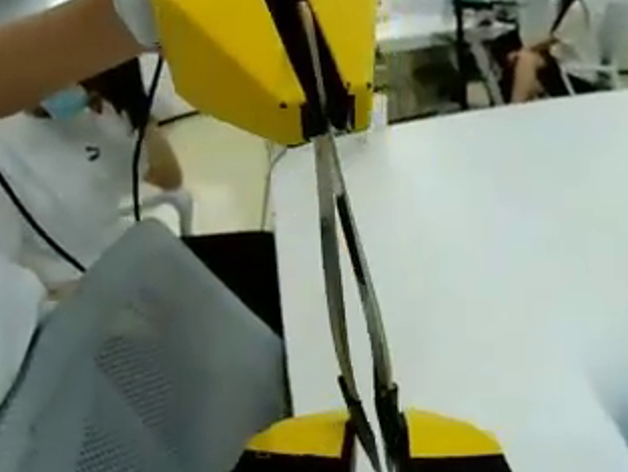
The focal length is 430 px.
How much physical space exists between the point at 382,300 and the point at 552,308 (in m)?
0.153

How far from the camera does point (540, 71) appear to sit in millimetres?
1823

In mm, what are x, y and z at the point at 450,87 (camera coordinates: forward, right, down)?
(2396, 825, -912)

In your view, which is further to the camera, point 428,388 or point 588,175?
point 588,175

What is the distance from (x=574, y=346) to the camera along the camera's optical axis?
0.279 m

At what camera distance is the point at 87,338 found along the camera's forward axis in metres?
0.222

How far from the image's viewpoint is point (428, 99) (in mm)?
2611

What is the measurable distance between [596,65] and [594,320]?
7.110 ft

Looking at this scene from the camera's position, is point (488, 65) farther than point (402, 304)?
Yes

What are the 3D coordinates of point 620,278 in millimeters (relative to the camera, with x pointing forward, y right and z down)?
(320, 283, 45)

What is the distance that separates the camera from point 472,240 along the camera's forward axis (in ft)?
1.398

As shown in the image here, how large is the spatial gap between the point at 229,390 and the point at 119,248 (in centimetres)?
12.6

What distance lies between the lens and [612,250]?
353mm

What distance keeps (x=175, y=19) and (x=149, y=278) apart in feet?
0.713

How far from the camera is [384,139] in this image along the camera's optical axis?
0.714m

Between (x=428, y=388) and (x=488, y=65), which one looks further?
(x=488, y=65)

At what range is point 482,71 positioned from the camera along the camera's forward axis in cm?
213.1

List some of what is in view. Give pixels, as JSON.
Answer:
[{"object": "thin metal tweezers", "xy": [338, 274]}]
